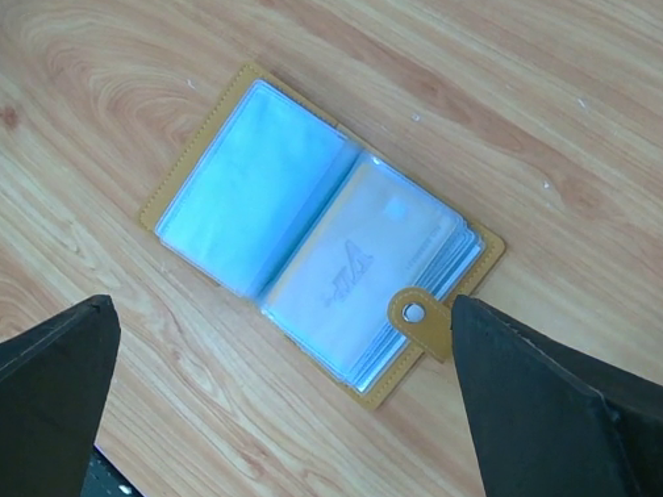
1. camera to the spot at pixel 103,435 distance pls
about 12.3 in
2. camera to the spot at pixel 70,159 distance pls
about 12.8 in
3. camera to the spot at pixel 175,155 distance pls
about 12.2 in
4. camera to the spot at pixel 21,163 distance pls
about 13.1 in
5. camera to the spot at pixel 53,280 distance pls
about 12.7 in
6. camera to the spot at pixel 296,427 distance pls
about 11.4 in
